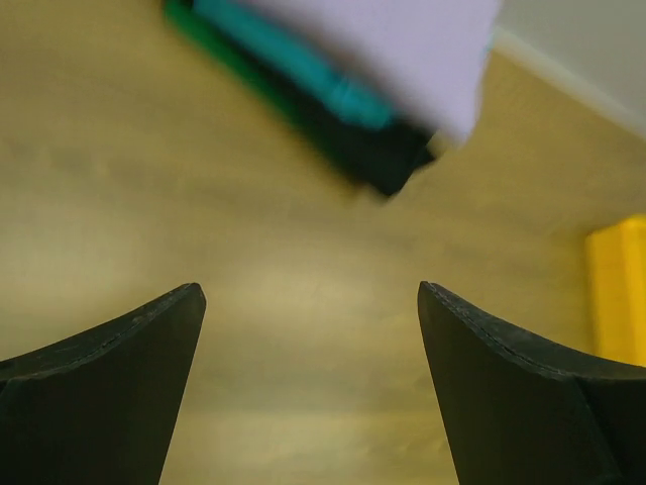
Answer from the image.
- camera range to the spot at pixel 31,328: 26 cm.
- the spot at pixel 525,267 depth value: 50 cm.
- the spot at pixel 74,291 distance from lens: 28 cm.
